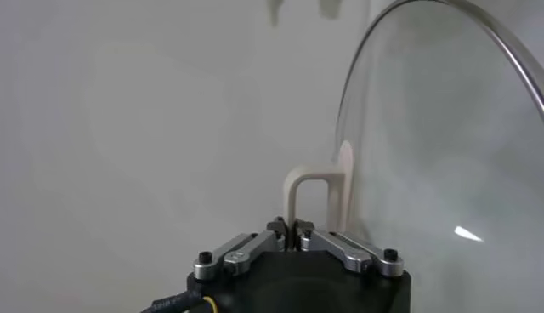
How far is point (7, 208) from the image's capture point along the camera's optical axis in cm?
70.8

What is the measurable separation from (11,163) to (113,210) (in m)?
0.266

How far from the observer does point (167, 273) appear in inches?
29.81

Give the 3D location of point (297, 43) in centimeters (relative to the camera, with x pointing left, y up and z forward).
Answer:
(-5.2, 24.2, 57.8)

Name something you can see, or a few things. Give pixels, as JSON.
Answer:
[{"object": "glass", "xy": [443, 136]}]

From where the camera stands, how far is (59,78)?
0.612 metres

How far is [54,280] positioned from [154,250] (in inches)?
12.11

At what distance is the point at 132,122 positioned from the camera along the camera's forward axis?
0.630m

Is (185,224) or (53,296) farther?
(53,296)

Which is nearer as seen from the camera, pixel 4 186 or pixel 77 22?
pixel 77 22

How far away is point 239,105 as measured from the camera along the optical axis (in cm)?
61.6

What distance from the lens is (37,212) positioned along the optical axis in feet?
2.325

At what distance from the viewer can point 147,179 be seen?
0.674m

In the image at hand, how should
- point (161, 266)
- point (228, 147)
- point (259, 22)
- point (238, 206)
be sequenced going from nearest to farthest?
point (259, 22), point (228, 147), point (238, 206), point (161, 266)

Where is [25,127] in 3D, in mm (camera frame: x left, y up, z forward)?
(578, 79, 650)

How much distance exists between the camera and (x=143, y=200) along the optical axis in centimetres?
69.1

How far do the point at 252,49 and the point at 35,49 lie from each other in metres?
0.466

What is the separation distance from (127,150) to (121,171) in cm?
5.6
